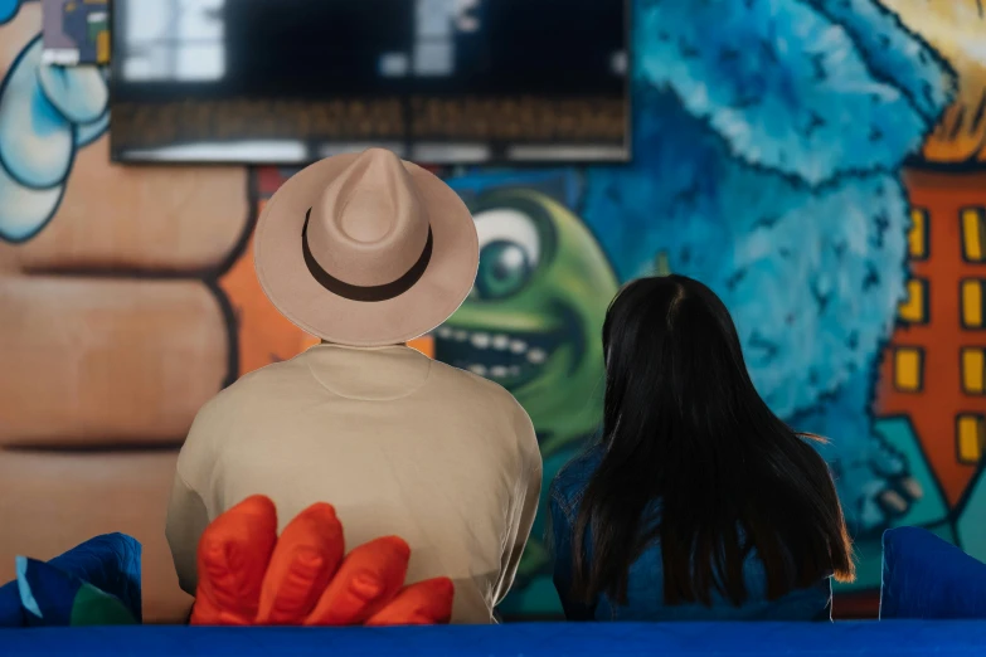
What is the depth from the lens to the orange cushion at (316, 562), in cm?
351.3
